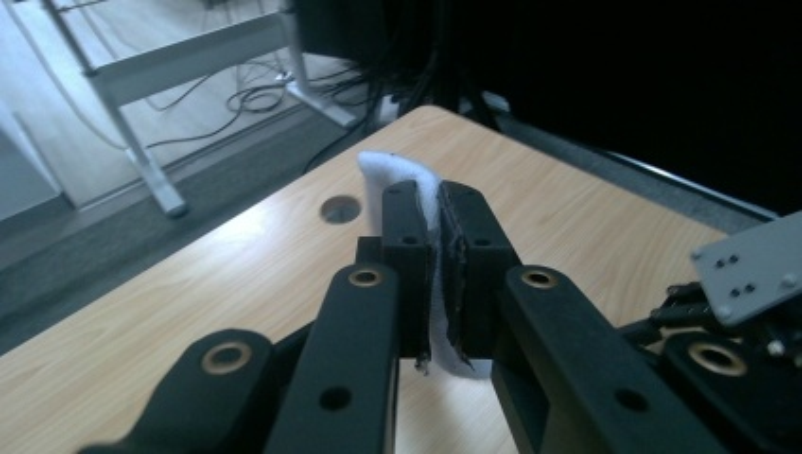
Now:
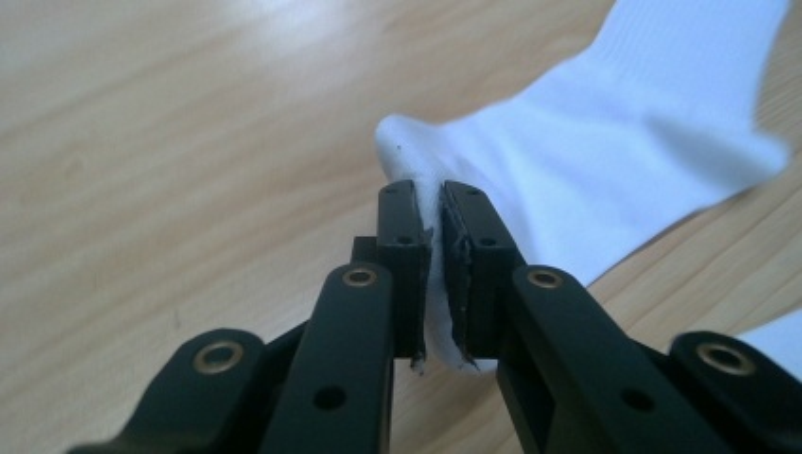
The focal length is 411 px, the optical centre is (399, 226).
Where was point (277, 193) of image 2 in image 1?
out of view
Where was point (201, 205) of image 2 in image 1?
out of view
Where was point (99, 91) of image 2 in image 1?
out of view
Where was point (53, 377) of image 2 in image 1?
out of view
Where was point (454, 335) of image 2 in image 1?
on the gripper
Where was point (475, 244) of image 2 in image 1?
on the gripper
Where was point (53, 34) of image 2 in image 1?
out of view
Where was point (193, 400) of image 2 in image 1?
on the gripper
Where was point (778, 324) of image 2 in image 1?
out of view
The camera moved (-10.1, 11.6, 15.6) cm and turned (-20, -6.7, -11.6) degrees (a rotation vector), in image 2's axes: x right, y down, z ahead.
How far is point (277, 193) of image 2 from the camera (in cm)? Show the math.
Same point in image 1: out of view, so can't triangulate
Estimated depth: about 16.9 cm
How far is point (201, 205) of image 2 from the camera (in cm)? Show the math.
Same point in image 1: out of view, so can't triangulate
Estimated depth: about 16.8 cm
